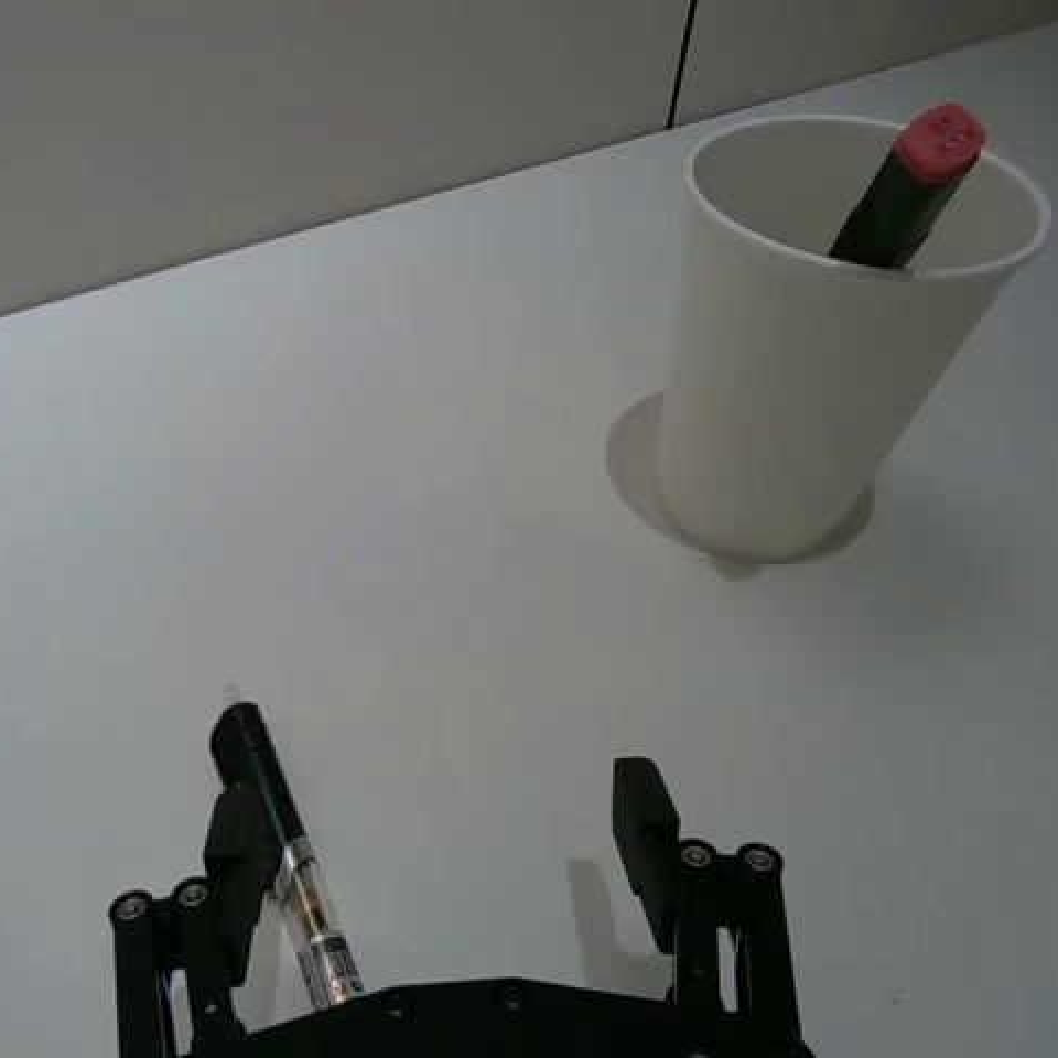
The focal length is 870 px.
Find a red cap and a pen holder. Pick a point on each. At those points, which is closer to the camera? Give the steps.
Red cap: pixel (944, 139), depth: about 16.3 cm
Pen holder: pixel (785, 375), depth: about 22.3 cm
Depths: 16.3 < 22.3
Closer to the camera: red cap
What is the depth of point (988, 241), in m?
0.234
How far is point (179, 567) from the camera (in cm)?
27.9
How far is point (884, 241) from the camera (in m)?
0.188
